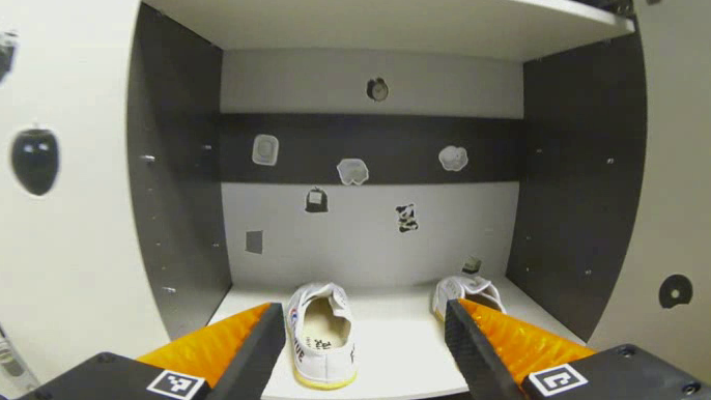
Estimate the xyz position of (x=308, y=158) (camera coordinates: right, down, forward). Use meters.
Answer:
(-0.071, -0.071, 0.495)

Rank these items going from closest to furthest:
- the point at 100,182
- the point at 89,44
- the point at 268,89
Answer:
the point at 89,44 → the point at 100,182 → the point at 268,89

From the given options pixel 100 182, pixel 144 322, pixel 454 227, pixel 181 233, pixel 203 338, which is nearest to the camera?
pixel 203 338

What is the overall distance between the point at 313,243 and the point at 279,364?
0.780 feet

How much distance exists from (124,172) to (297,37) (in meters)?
0.304

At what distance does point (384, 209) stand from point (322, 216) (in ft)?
0.315

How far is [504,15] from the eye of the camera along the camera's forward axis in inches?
10.73

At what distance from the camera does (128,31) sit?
0.174 m

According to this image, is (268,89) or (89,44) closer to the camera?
(89,44)

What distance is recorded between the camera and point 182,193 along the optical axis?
0.351 m

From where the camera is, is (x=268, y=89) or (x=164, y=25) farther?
(x=268, y=89)

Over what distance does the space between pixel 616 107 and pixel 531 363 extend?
349 mm

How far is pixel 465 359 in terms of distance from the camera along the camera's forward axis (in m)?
0.116

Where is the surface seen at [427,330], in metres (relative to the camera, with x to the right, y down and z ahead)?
(0.098, 0.211, 0.430)

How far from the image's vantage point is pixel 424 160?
50.9 centimetres

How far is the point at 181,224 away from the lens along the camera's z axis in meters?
0.349

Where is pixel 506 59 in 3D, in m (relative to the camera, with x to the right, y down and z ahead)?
(0.248, -0.252, 0.461)

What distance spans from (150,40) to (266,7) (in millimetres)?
124

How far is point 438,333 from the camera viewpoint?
420mm

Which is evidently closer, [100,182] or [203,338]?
[203,338]

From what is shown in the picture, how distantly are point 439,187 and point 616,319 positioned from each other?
1.170 feet

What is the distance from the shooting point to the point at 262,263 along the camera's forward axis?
0.537 m

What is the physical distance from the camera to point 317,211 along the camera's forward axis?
1.703ft
